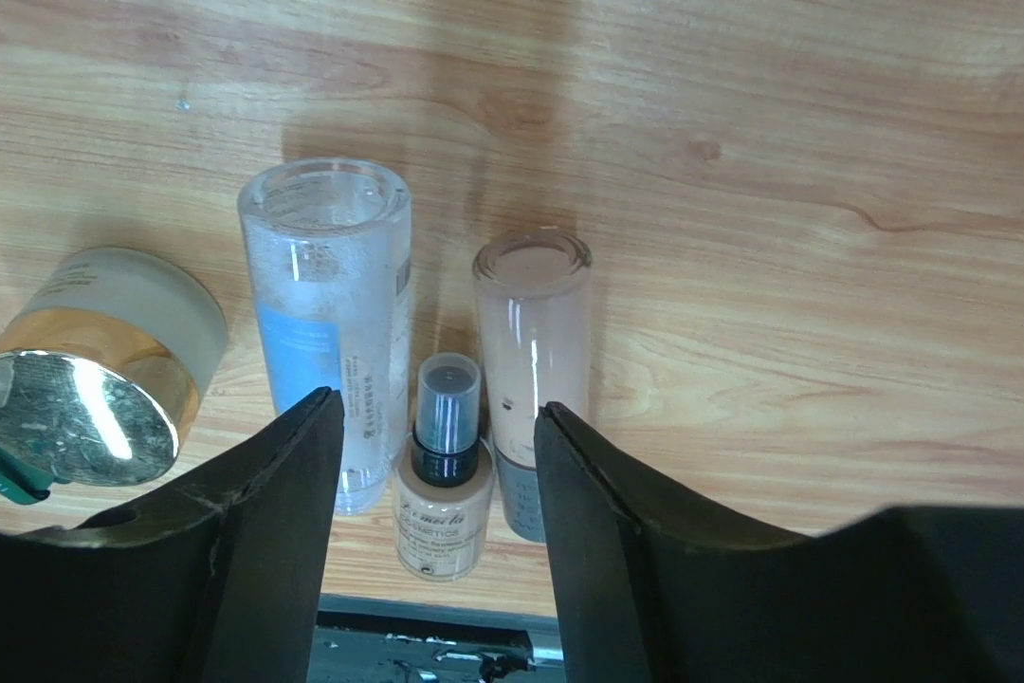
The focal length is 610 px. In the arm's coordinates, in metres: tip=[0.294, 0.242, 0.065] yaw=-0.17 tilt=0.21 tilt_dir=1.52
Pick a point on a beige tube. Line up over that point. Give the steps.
Beige tube: at (535, 342)
Where the gripper would land: (441, 293)
Gap right in the image ≈ 0.026 m
Gap up in the image ≈ 0.000 m
Image right, in the arm's axes = (cos(yaw), sin(yaw)) = (cos(-0.17), sin(-0.17)) = (0.986, -0.169)
Image up, in the arm's axes = (-sin(yaw), cos(yaw)) = (0.169, 0.986)
Move = gap right × image right + gap up × image up = 0.026 × (0.986, -0.169) + 0.000 × (0.169, 0.986) = (0.026, -0.004) m
New position = tip + move = (0.294, 0.242) + (0.026, -0.004) = (0.320, 0.238) m
Length of the move = √(0.026² + (-0.004)²) = 0.026 m
Lined up to begin with (within 0.02 m)? 0.026 ≥ 0.02, so no
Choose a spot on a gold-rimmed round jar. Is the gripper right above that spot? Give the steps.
Gold-rimmed round jar: at (89, 384)
Where the gripper would land: (441, 293)
Gap right in the image ≈ -0.093 m
Gap up in the image ≈ -0.003 m
Image right, in the arm's axes = (cos(yaw), sin(yaw)) = (cos(-0.17), sin(-0.17)) = (0.986, -0.169)
Image up, in the arm's axes = (-sin(yaw), cos(yaw)) = (0.169, 0.986)
Move = gap right × image right + gap up × image up = -0.093 × (0.986, -0.169) + (-0.003) × (0.169, 0.986) = (-0.092, 0.013) m
New position = tip + move = (0.294, 0.242) + (-0.092, 0.013) = (0.202, 0.255) m
Length of the move = √((-0.092)² + 0.013²) = 0.093 m
Lined up (within 0.02 m)? 0.093 ≥ 0.02, so no
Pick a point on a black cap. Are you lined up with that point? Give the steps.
Black cap: at (447, 477)
Where the gripper would land: (441, 293)
Gap right in the image ≈ 0.002 m
Gap up in the image ≈ -0.055 m
Image right, in the arm's axes = (cos(yaw), sin(yaw)) = (cos(-0.17), sin(-0.17)) = (0.986, -0.169)
Image up, in the arm's axes = (-sin(yaw), cos(yaw)) = (0.169, 0.986)
Move = gap right × image right + gap up × image up = 0.002 × (0.986, -0.169) + (-0.055) × (0.169, 0.986) = (-0.007, -0.055) m
New position = tip + move = (0.294, 0.242) + (-0.007, -0.055) = (0.287, 0.187) m
Length of the move = √((-0.007)² + (-0.055)²) = 0.055 m
Lined up (within 0.02 m)? 0.055 ≥ 0.02, so no
